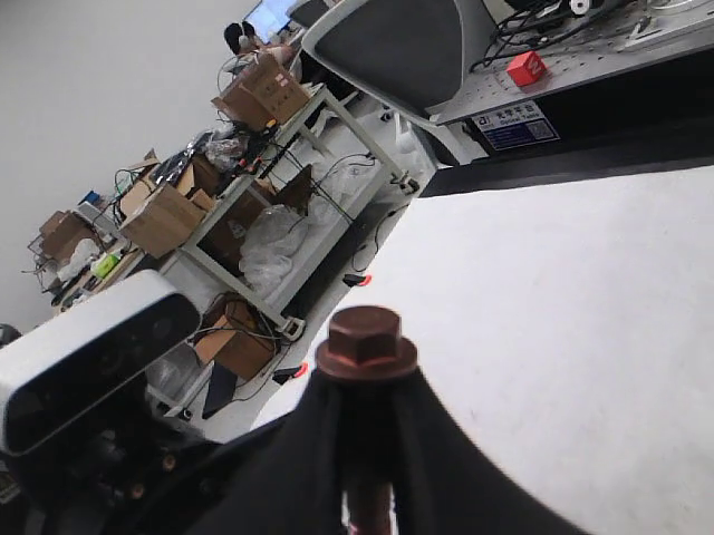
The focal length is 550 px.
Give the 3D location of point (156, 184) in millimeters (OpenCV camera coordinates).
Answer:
(-887, -258, 2388)

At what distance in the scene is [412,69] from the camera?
121.3 centimetres

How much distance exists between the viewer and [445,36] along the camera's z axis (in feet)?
3.67

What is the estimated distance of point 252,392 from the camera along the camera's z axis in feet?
7.47

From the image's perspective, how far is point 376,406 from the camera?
0.329 feet

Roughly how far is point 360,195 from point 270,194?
551 millimetres

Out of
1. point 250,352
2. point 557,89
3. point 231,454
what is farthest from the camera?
point 250,352

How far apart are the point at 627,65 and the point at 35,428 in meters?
0.60

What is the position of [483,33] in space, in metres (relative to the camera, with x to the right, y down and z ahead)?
(0.247, -0.423, 1.108)

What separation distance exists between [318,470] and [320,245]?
238.0cm

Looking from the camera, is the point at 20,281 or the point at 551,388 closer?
the point at 551,388

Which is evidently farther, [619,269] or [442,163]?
[442,163]

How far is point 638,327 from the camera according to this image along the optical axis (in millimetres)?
419

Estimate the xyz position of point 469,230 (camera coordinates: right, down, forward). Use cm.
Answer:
(13.3, -1.7, 67.3)

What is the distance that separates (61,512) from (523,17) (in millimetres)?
818

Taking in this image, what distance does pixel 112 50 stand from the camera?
3.35 meters

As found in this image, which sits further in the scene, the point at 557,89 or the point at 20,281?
the point at 20,281

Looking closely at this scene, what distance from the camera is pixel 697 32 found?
0.52 m

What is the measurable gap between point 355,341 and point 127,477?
0.16m

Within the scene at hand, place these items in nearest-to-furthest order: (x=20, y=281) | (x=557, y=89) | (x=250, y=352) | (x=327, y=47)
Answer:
(x=557, y=89), (x=327, y=47), (x=250, y=352), (x=20, y=281)

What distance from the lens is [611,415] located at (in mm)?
385

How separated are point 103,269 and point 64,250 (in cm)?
65.9

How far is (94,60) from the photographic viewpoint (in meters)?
3.31
